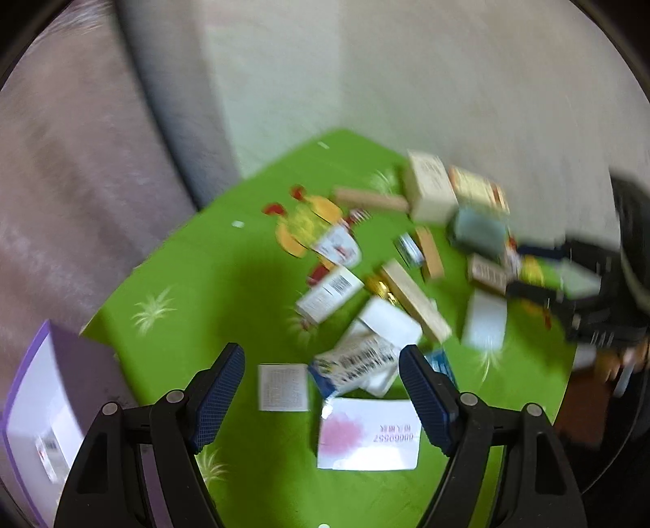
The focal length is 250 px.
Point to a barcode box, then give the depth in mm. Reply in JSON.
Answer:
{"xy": [358, 364], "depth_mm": 209}

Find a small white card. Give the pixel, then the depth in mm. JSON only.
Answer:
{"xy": [282, 387], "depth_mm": 208}

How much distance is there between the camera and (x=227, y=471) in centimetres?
19.3

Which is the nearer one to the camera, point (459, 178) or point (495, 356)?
point (495, 356)

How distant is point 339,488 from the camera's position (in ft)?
0.62

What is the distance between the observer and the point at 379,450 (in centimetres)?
17.9

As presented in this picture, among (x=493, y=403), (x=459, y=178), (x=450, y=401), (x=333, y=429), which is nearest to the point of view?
(x=450, y=401)

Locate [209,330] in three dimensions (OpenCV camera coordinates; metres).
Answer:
(-0.129, 0.059, 0.265)

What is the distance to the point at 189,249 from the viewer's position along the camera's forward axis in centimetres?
31.4

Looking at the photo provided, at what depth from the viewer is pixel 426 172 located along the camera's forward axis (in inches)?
12.18

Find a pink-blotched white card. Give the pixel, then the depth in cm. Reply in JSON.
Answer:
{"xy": [368, 435], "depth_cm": 18.5}

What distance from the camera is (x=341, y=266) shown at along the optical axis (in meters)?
0.28

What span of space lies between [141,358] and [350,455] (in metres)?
0.27

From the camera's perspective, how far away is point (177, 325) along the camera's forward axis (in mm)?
266

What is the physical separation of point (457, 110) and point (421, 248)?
22.1 centimetres

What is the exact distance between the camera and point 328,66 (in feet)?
1.01

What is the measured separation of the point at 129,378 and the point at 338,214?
36.3 cm

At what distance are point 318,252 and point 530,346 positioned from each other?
0.33 metres

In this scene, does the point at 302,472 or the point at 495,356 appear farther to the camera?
the point at 495,356

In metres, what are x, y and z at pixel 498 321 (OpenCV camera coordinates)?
(0.218, 0.052, 0.247)
